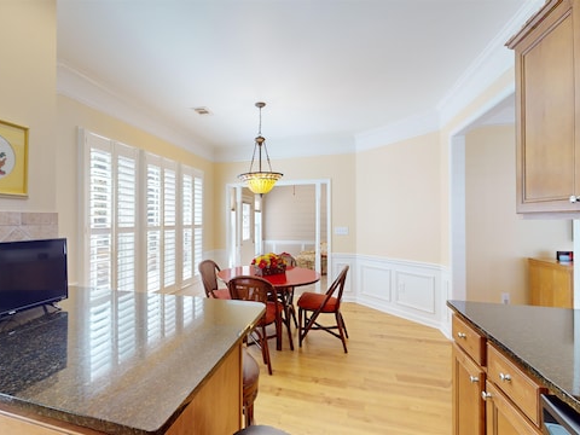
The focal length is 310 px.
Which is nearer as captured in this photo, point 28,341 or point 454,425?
point 28,341

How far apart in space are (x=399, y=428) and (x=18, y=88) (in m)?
2.91

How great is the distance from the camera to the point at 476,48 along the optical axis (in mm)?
2583

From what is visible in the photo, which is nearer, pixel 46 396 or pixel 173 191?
pixel 46 396

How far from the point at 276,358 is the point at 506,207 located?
122 inches

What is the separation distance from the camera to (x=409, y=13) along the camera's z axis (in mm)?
2077

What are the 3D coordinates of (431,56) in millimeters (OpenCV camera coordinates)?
(1127, -1312, 2655)

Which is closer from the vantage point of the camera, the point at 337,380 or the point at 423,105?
the point at 337,380

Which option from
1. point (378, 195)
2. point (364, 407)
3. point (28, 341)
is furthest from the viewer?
point (378, 195)

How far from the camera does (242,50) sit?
233 cm

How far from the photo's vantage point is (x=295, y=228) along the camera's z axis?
861 cm

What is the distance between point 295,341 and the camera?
3388 mm

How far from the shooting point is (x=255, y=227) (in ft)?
27.5

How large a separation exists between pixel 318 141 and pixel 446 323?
307 centimetres

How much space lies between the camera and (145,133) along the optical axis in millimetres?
3510

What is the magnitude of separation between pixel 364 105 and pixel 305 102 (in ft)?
2.37

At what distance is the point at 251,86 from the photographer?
2.96 meters

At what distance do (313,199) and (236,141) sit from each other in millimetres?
3939

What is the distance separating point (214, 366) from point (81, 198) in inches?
96.2

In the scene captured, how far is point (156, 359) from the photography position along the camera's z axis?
89 centimetres

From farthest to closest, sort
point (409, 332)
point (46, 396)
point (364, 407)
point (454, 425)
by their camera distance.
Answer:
point (409, 332)
point (364, 407)
point (454, 425)
point (46, 396)

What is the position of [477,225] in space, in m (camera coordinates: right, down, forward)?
(2.10, 0.09, 3.79)

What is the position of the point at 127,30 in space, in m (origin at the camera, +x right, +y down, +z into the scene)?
(-1.13, -1.29, 1.99)
